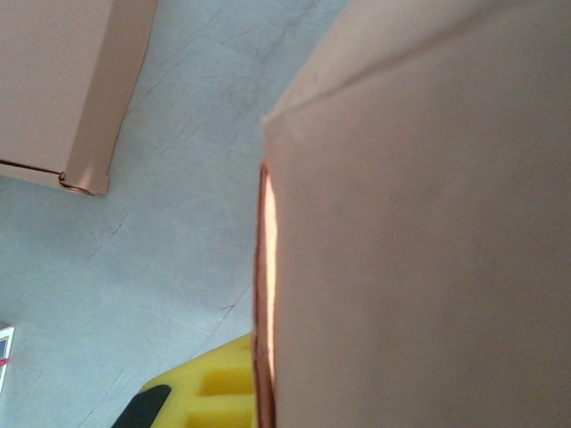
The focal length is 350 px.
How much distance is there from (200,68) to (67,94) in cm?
7.9

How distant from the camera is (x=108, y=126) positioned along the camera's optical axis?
190 millimetres

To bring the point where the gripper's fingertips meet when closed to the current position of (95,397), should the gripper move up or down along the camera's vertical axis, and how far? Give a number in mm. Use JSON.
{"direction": "down", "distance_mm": 66}

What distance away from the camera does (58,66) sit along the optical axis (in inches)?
6.44

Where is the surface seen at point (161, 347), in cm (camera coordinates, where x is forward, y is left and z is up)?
(19.8, 6.7, -7.5)

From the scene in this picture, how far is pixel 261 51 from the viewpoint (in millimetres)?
218

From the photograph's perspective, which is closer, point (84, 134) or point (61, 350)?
point (84, 134)

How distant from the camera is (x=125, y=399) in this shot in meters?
0.194

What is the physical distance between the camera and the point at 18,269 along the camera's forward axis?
19.4 centimetres

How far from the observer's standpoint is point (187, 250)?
204 mm

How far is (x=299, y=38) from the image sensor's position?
22.1 centimetres

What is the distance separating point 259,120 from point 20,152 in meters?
0.123

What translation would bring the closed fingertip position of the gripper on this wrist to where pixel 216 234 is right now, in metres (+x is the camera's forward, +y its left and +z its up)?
(0.113, 0.038, 0.024)

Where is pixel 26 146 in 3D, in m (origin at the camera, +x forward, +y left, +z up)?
(0.160, 0.117, 0.032)

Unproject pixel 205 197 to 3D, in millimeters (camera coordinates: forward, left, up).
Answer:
(207, 44, 10)

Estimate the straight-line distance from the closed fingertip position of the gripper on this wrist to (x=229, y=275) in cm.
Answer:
11.6

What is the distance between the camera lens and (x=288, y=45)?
22.0cm

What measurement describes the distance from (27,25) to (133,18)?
51 mm

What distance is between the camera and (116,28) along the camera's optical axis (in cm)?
17.6

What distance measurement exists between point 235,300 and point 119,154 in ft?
0.358

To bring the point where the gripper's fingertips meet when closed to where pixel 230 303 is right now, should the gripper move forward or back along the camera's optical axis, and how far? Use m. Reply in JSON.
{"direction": "forward", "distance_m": 0.111}

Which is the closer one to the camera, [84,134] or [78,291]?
[84,134]

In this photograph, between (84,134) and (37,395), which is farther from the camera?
(37,395)

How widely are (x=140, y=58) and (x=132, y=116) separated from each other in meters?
0.035

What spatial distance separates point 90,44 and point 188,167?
0.077m
